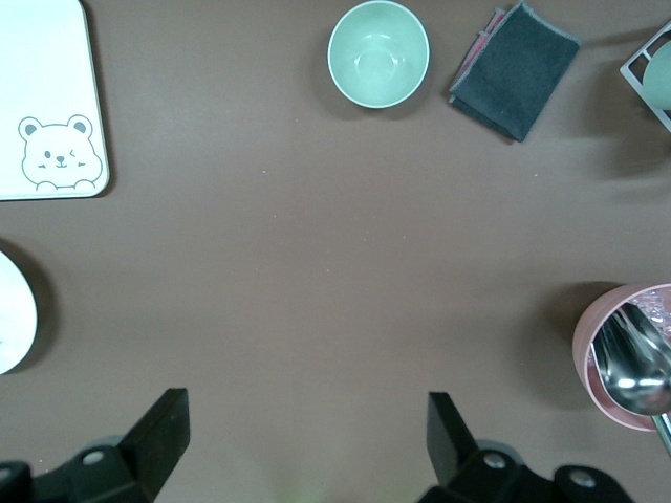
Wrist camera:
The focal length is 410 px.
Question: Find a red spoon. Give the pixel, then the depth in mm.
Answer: can't see any red spoon

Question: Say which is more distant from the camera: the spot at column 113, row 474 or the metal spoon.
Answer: the metal spoon

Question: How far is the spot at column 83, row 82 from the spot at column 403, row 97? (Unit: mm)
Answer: 431 mm

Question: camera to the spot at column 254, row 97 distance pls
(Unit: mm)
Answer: 545 mm

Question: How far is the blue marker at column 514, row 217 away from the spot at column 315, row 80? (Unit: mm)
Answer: can't see any blue marker

